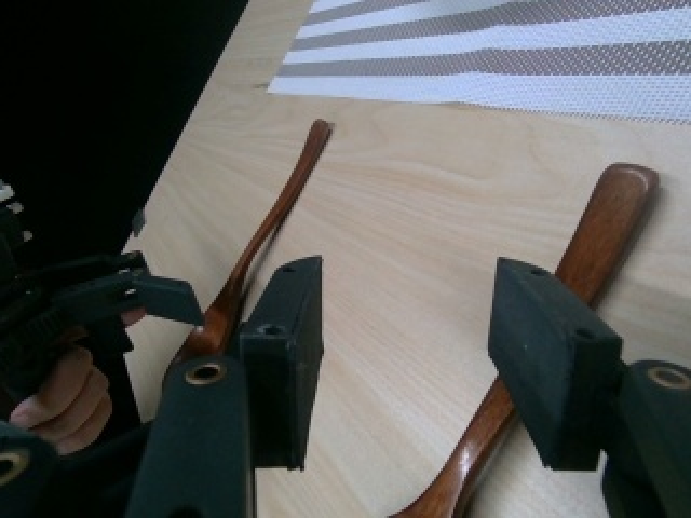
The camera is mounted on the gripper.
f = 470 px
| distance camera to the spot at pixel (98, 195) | 0.556 meters |
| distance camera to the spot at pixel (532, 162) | 0.161 meters |
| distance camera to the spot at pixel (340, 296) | 0.216 meters |
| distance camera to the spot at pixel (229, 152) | 0.399 meters |
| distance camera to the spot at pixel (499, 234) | 0.160 meters |
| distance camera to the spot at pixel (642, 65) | 0.142 meters |
